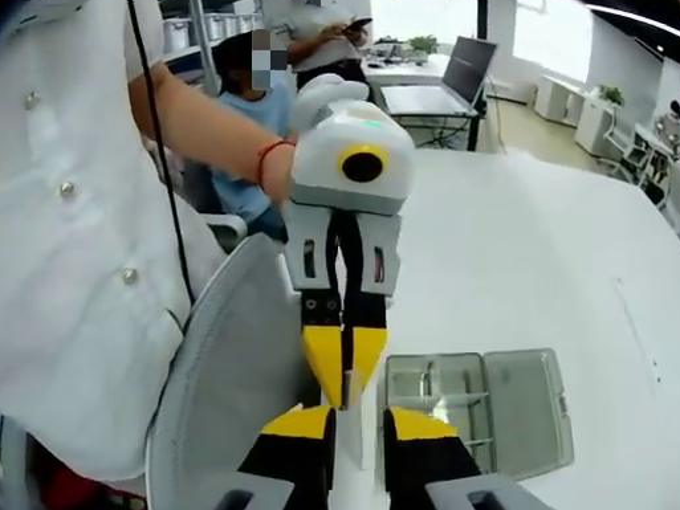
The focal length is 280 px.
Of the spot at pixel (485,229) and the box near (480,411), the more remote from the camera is the spot at pixel (485,229).
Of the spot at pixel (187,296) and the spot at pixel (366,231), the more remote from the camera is the spot at pixel (187,296).
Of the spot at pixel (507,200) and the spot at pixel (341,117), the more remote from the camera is the spot at pixel (507,200).
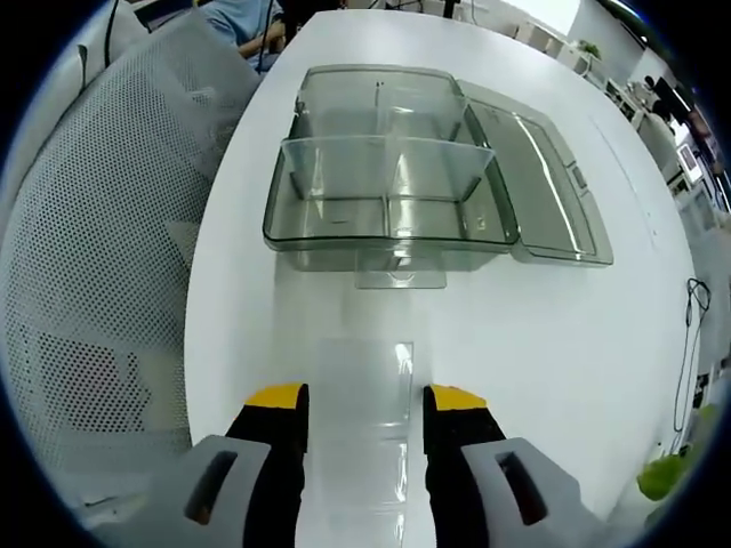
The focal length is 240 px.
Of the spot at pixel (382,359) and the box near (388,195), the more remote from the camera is the box near (388,195).
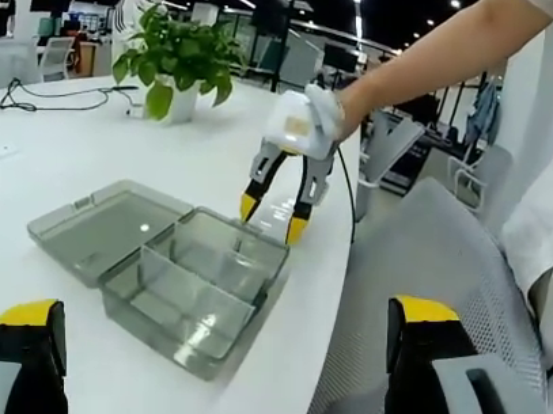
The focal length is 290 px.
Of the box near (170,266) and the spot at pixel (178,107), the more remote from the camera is the spot at pixel (178,107).
